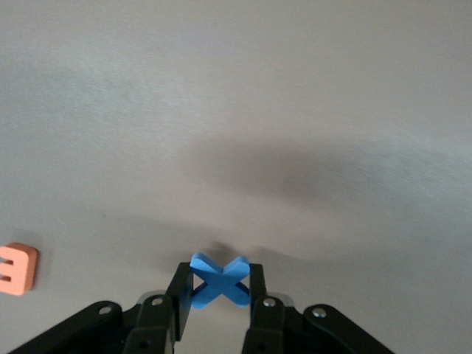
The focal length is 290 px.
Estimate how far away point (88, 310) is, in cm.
10.9
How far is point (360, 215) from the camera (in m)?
0.177
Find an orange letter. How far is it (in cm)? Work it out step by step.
Position in the image: (17, 269)
Opposite edges: (18, 243), (18, 295)
Size in pixels = 295 − 243 = 52 px
Actual size ≈ 3.4 cm
Distance = focal length × actual size / size in pixels = 290 × 3.4 / 52 = 19.0 cm
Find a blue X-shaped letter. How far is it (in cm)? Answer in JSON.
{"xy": [222, 280], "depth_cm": 15.0}
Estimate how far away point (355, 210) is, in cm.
17.6
